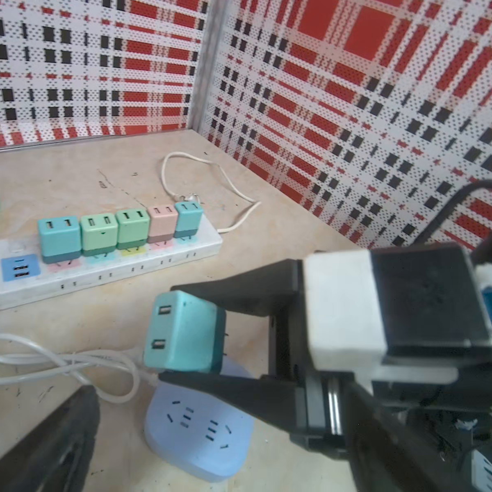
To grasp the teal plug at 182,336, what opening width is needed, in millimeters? around 47mm
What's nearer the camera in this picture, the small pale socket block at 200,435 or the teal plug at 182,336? the teal plug
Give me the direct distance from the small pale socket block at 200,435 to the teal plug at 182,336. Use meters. around 0.147m
